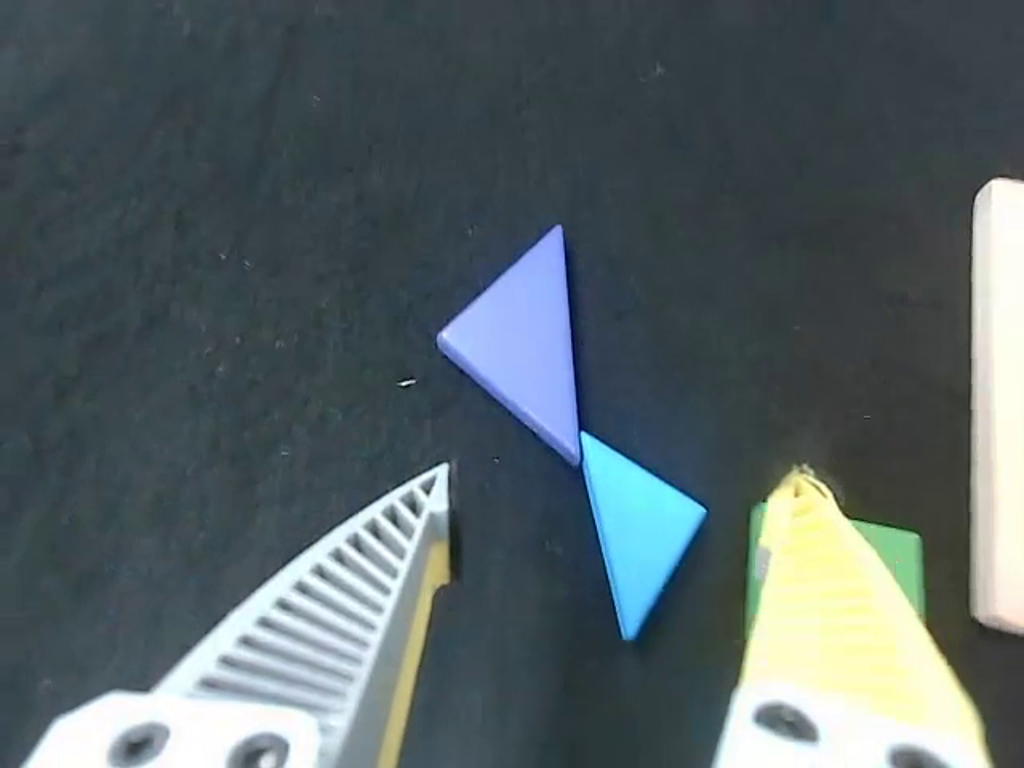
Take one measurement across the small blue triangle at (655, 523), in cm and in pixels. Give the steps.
Real span ~ 2.6 cm
Endpoints: (599, 537), (707, 512)
Span in the image = sqrt((707 - 599)**2 + (537 - 512)**2) = 111 px
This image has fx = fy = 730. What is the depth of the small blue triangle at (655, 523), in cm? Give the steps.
Distance = focal length * real span / span in the image = 730 * 2.6 / 111 = 17.1 cm
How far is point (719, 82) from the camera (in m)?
0.234
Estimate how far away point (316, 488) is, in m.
0.181
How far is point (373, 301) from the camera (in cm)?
20.4
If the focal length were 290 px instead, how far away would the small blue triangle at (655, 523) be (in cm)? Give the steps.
Distance = focal length * real span / span in the image = 290 * 2.6 / 111 = 6.8 cm
